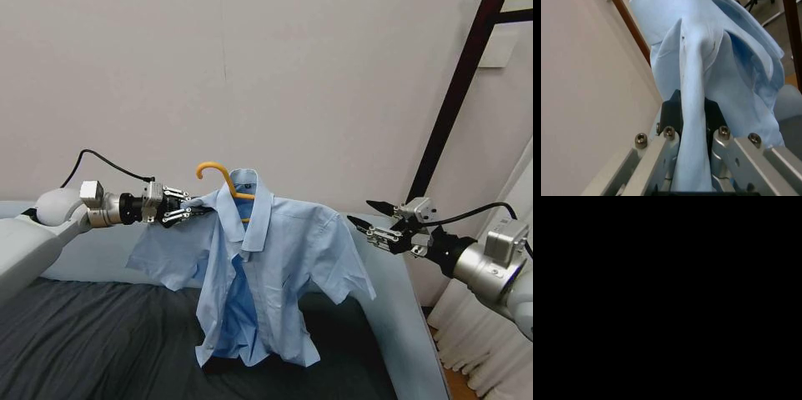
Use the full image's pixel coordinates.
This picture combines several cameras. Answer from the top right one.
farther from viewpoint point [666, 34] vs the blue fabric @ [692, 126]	point [666, 34]
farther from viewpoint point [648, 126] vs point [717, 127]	point [648, 126]
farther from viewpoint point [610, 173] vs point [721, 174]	point [721, 174]
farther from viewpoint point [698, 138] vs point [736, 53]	point [736, 53]
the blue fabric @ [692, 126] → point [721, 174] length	3 centimetres
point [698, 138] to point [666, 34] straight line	9 centimetres
